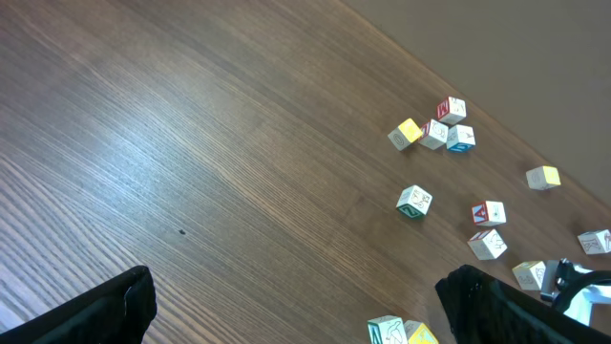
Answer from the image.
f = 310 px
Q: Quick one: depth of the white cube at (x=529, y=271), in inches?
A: Roughly 16.5 inches.
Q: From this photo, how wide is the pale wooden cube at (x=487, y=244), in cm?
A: I'd put it at 4.0 centimeters.
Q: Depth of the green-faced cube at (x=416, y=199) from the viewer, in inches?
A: Roughly 15.9 inches.
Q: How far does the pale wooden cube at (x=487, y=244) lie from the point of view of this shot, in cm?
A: The depth is 41.3 centimeters.
